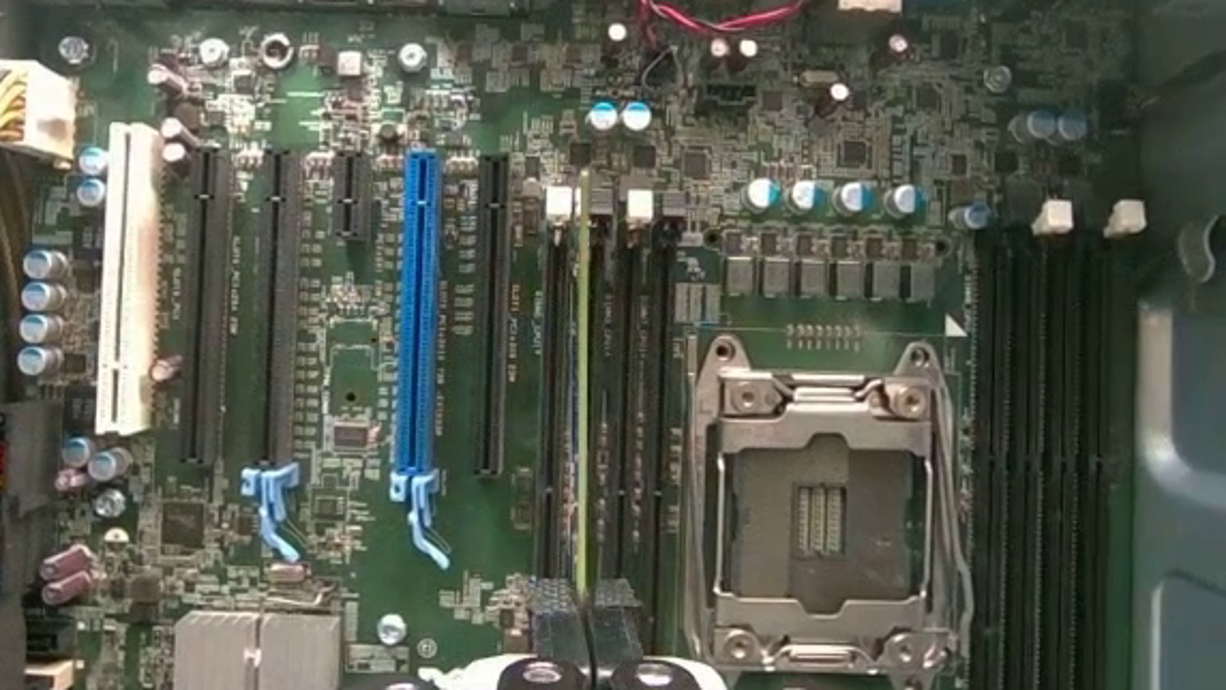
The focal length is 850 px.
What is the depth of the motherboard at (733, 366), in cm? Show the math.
Physical span ≈ 29.9 cm
Opposite edges: (62, 402), (1105, 347)
Span in pixels = √((1105 − 62)² + (402 − 347)²) = 1044 px
Depth = focal length × physical span / span in pixels = 850 × 29.9 / 1044 = 24.3 cm
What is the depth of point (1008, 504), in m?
0.239
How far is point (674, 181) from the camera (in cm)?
24.4
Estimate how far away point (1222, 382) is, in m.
0.217
